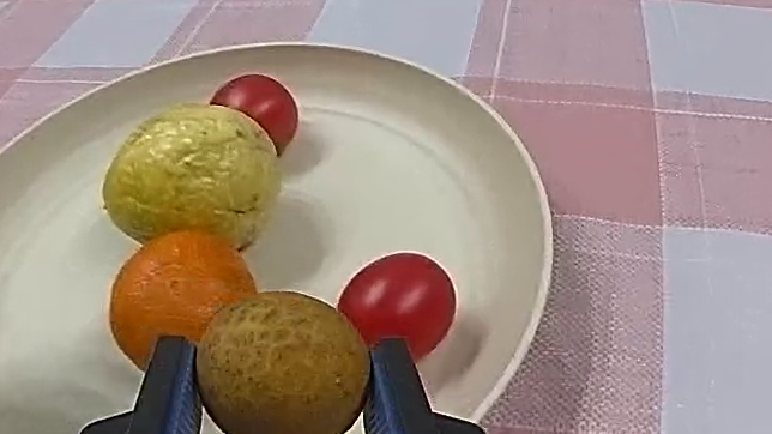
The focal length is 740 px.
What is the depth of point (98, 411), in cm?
19.5
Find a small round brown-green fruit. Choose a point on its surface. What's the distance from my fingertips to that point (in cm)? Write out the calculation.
Where the fingertips would meet: pixel (282, 387), depth ≈ 12.9 cm
Small round brown-green fruit: pixel (283, 372), depth ≈ 10.9 cm
Forward = object depth - fingertip depth = 10.9 - 12.9 = -2.0 cm
Right of the fingertips ≈ 0.0 cm
Down from the fingertips ≈ -0.8 cm
Straight-line distance = √(forward² + right² + down²) = √((-2.0)² + 0.0² + (-0.8)²) = 2.2 cm
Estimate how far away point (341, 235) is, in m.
0.227
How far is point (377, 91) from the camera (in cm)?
25.8
